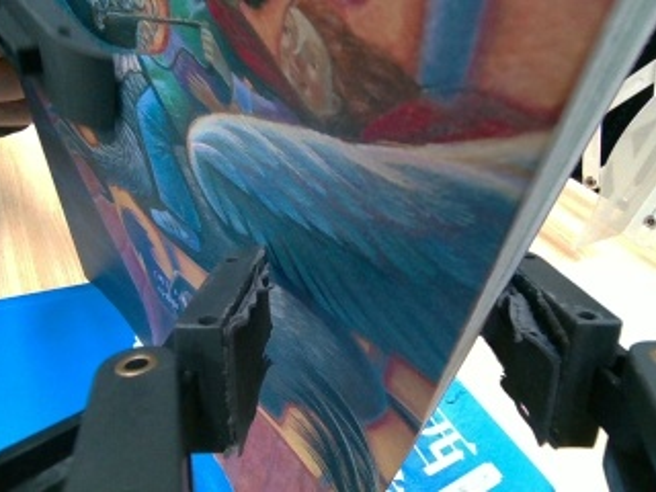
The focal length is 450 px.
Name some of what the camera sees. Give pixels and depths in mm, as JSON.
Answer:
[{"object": "blue book", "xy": [460, 466], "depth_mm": 169}]

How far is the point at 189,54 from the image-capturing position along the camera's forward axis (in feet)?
0.308

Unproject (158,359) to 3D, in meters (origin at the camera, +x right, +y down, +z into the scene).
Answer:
(-0.024, 0.016, 0.064)

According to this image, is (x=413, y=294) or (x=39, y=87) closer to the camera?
(x=413, y=294)

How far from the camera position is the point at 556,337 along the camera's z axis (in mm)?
71

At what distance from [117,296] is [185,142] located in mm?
135

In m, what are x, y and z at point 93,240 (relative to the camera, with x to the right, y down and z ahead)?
(-0.104, -0.002, 0.200)

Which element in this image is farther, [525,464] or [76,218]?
[76,218]

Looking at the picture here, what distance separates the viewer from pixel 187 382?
0.067 meters

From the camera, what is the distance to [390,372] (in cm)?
7.9

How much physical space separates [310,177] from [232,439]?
4.4 cm

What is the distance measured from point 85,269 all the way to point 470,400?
196mm

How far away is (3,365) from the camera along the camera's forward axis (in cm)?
17.4

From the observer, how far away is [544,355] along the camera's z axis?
0.071 m

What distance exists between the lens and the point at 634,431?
0.199 ft

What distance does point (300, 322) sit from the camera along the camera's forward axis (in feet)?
0.301

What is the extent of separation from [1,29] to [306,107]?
0.311ft

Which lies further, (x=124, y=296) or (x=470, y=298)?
(x=124, y=296)
